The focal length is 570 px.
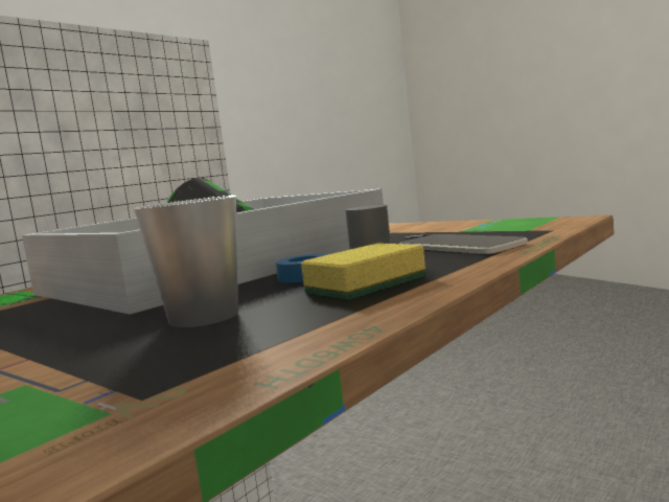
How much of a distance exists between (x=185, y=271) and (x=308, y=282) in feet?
0.40

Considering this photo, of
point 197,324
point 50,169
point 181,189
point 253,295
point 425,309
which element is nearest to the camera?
point 425,309

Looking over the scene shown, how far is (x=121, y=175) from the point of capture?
110.0 centimetres

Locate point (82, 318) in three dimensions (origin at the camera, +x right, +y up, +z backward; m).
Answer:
(-0.236, -0.063, -0.535)

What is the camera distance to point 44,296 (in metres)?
0.68

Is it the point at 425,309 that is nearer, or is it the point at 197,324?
the point at 425,309

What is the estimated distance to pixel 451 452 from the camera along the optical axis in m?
1.60

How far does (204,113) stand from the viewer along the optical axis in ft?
4.11

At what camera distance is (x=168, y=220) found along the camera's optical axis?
0.43 metres

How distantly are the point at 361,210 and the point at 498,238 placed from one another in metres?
0.17

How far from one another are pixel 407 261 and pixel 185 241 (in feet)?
0.65

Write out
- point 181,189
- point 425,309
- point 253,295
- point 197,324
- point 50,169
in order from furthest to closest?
point 50,169
point 181,189
point 253,295
point 197,324
point 425,309

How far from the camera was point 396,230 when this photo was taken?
0.92m

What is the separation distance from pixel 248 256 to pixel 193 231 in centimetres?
19.2

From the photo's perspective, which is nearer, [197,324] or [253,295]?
[197,324]

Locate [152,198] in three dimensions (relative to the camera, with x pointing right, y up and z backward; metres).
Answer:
(-0.367, 0.106, -1.151)

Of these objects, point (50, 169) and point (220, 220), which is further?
point (50, 169)

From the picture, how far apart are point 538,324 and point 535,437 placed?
1093mm

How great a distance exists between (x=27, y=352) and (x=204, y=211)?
172mm

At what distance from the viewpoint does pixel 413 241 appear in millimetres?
720

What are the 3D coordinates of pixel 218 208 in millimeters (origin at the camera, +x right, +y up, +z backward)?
(-89, 33, -443)

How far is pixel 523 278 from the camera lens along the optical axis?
54.3 cm

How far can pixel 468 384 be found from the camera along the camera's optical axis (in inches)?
80.95
